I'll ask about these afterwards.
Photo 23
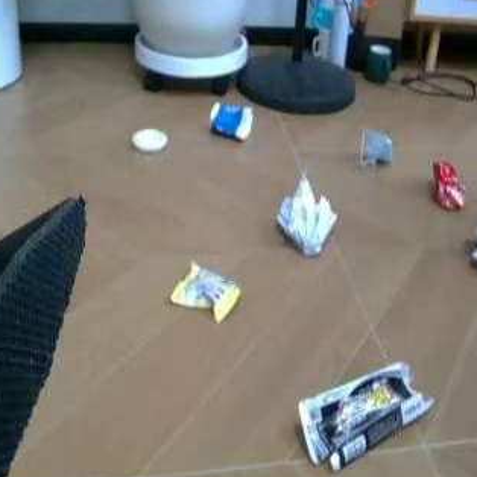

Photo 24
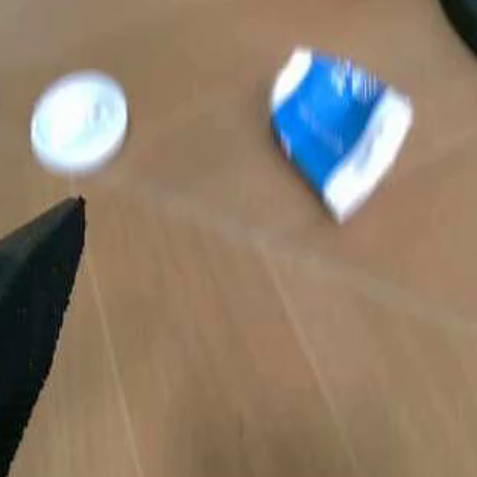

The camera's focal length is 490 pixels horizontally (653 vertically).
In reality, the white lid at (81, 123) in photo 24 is 9.5 centimeters wide.
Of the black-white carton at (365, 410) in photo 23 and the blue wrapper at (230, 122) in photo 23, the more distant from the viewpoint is the blue wrapper.
